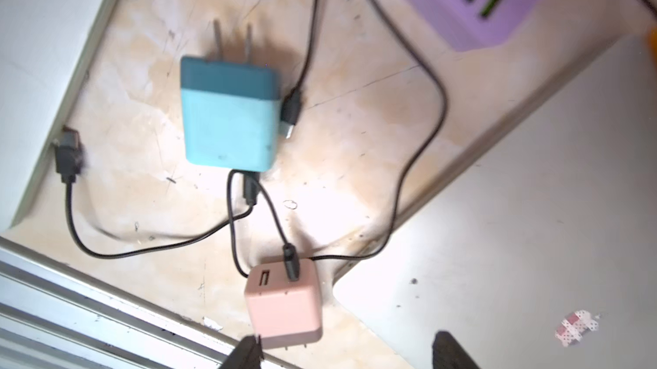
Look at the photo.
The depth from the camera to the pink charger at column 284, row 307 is 16.4 centimeters.
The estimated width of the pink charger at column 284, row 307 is 4.1 centimeters.
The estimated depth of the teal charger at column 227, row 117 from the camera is 13.2 centimeters.
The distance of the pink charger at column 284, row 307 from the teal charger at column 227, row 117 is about 9.9 centimeters.
